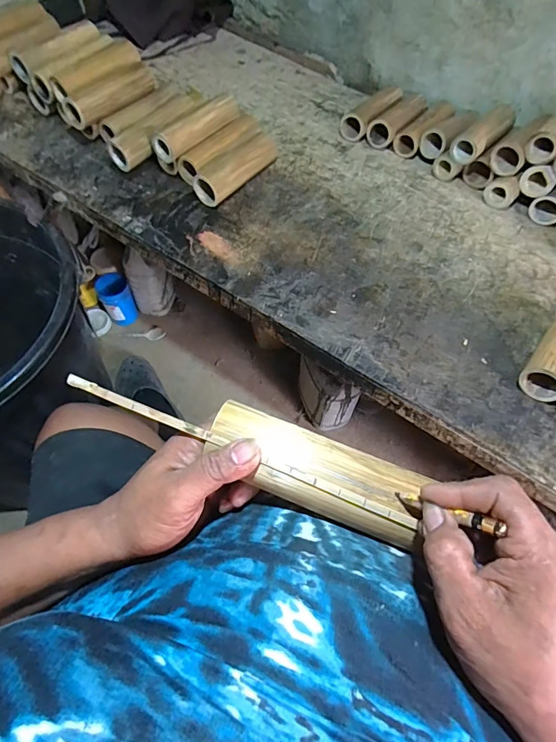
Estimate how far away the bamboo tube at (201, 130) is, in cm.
77.0
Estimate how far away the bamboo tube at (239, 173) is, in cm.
78.7
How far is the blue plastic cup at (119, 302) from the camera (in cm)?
124.1
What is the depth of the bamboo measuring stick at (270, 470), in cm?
29.6
